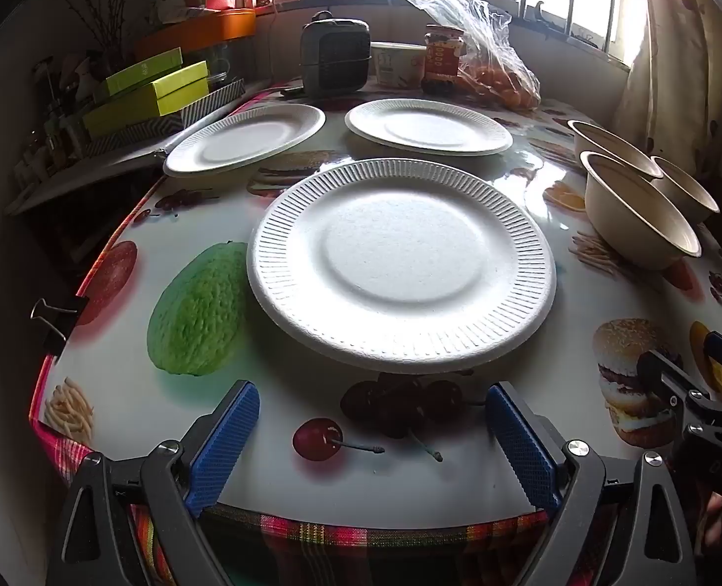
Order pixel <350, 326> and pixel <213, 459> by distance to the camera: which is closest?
Pixel <213, 459>
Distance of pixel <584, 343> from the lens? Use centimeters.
12.8 cm
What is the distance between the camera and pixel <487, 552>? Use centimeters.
7.7 cm
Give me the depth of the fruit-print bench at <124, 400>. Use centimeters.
11.2 cm
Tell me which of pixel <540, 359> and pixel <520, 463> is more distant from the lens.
Pixel <540, 359>
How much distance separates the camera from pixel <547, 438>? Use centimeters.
6.8 cm
